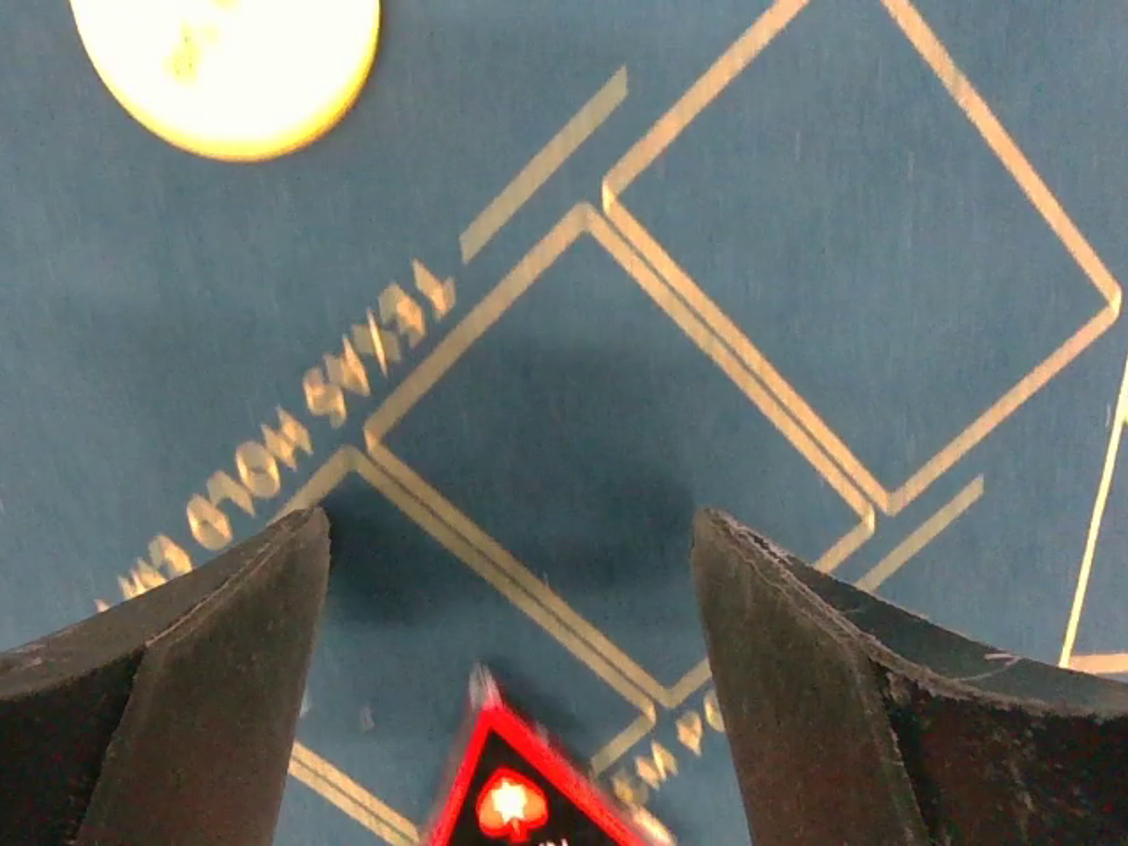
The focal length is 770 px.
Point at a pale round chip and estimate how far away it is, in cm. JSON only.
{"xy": [222, 62], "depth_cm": 12.3}
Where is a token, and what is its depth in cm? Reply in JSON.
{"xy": [524, 794], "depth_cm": 16.2}
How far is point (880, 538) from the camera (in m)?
0.161
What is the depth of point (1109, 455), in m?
0.159
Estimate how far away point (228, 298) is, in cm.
13.7
